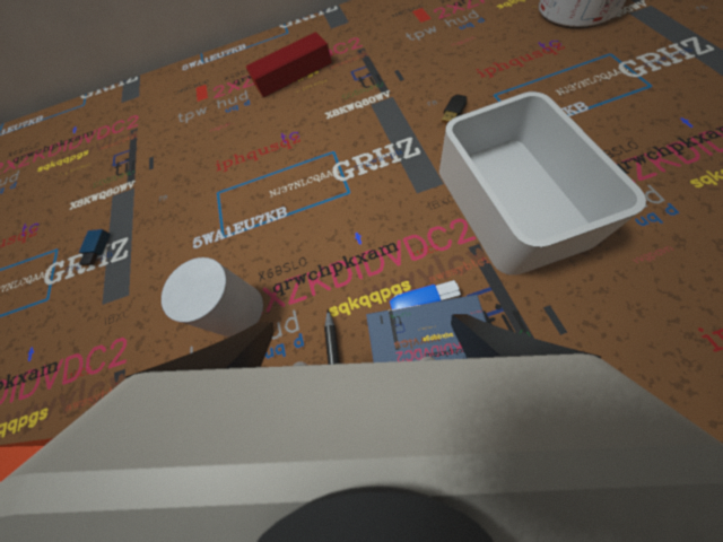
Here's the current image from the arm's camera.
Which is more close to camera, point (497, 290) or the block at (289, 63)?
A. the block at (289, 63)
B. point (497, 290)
B.
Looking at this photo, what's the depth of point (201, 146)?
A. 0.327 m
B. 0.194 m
A.
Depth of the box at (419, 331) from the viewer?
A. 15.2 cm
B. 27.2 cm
A.
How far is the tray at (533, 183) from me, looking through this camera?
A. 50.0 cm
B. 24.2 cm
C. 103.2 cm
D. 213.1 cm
B.
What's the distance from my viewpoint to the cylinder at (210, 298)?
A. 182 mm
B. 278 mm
A.
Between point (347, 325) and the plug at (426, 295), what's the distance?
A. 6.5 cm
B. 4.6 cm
A.
